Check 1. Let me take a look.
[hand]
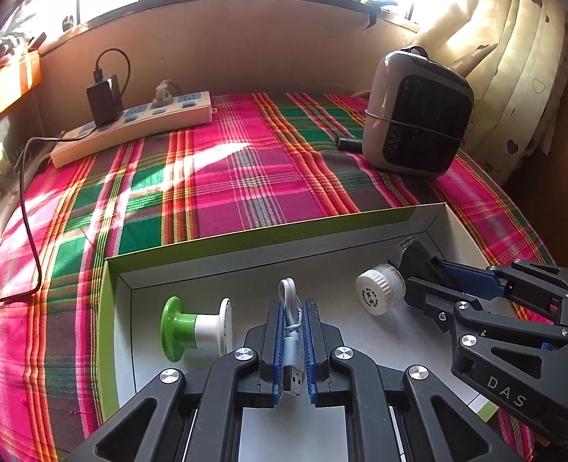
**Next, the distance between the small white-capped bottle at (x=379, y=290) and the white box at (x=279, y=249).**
Roughly 2.5 inches

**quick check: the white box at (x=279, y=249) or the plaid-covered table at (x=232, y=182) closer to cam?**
The white box

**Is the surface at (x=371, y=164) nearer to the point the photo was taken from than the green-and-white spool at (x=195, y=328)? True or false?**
False

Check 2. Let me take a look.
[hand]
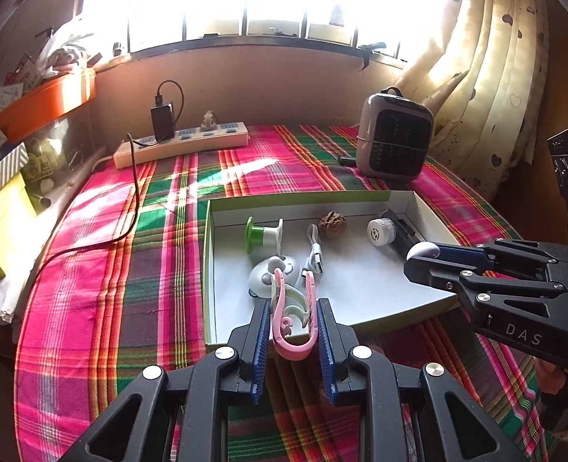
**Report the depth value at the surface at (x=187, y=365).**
Roughly 5.6 inches

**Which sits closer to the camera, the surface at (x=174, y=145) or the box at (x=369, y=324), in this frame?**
The box at (x=369, y=324)

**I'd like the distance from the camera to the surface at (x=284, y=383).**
Roughly 5.5 inches

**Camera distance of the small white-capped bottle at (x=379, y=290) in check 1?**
Roughly 4.7 inches

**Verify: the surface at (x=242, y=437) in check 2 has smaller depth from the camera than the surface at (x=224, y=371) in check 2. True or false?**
False

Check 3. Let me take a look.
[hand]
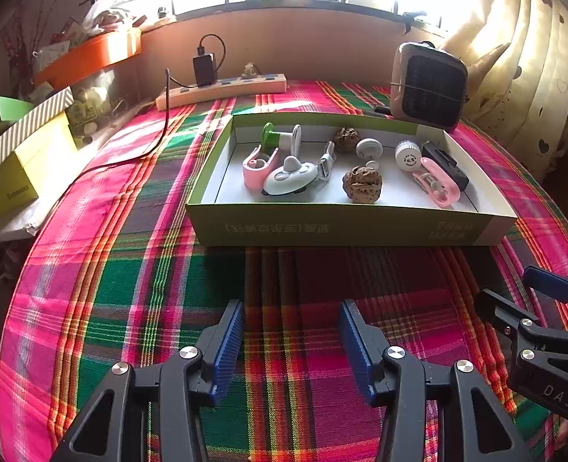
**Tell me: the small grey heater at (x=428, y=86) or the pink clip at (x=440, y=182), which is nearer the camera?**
The pink clip

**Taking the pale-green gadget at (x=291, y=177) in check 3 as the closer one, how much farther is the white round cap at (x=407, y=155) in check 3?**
Roughly 1.3 inches

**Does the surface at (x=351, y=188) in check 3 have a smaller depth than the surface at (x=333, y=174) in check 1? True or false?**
True

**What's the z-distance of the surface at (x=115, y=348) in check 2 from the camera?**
Roughly 5.5 inches

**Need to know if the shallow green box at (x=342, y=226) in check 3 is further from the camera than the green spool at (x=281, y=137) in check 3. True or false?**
False

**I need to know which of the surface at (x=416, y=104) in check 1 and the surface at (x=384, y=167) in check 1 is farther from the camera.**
The surface at (x=384, y=167) in check 1

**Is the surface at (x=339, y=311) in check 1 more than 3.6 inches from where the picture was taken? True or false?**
True

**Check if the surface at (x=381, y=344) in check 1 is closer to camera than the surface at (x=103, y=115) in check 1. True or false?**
True

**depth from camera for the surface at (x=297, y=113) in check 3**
Roughly 8.8 inches

